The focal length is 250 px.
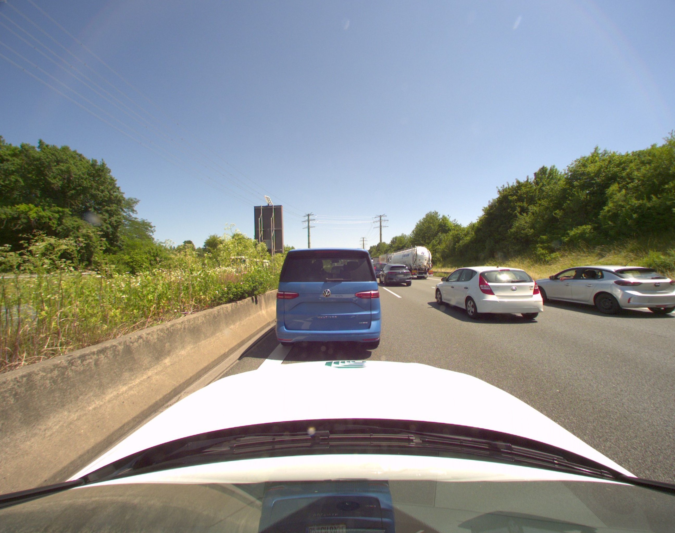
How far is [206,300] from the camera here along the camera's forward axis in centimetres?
455

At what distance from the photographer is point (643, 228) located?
18.2 m

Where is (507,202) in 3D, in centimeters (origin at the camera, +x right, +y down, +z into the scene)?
(2224, -825, 3392)

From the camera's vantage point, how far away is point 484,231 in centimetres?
3717

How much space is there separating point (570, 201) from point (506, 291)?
26783mm

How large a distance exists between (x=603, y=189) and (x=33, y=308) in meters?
36.0

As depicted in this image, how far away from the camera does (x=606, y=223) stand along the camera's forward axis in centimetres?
2098

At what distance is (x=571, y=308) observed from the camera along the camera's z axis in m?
8.55

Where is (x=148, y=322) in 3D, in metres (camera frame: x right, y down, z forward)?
(-2.57, 0.76, 3.35)

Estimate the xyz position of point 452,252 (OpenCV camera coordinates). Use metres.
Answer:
(22.57, -2.45, 51.85)

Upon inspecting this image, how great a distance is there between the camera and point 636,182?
20.4m

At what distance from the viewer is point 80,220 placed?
35965 mm

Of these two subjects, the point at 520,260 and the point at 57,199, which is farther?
the point at 57,199

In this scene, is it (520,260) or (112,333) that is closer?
(112,333)

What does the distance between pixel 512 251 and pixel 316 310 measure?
33.8 meters

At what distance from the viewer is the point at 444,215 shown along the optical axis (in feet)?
210

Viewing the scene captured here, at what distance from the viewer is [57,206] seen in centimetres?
3681

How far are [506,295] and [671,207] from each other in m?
21.2

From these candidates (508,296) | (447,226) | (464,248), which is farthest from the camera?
(447,226)

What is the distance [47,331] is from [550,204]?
3717cm

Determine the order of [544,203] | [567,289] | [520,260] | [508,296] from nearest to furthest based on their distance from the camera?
[508,296] < [567,289] < [520,260] < [544,203]

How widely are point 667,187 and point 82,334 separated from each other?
2868cm
